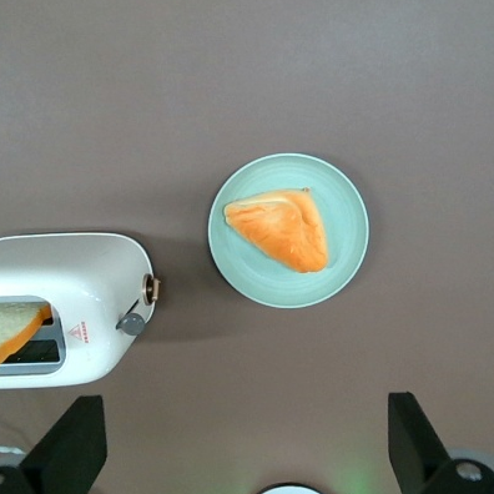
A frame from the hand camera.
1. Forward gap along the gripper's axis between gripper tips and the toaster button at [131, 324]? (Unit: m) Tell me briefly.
0.336 m along the approach axis.
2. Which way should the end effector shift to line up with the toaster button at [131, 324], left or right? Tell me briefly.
Left, no doubt.
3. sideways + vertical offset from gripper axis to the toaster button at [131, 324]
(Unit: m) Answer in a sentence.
The gripper should go 0.148 m left and 0.096 m down.
